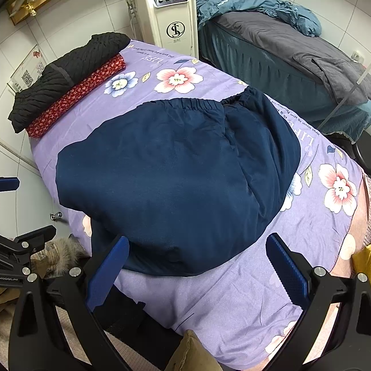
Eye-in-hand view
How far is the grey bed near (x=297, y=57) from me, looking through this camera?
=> 57.7cm
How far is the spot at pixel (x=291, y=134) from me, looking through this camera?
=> 29.7cm
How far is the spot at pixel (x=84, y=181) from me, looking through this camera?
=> 15.6cm
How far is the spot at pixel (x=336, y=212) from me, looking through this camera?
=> 28.0cm
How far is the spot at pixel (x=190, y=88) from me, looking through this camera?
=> 50.7cm
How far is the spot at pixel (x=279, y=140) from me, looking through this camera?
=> 29.0cm
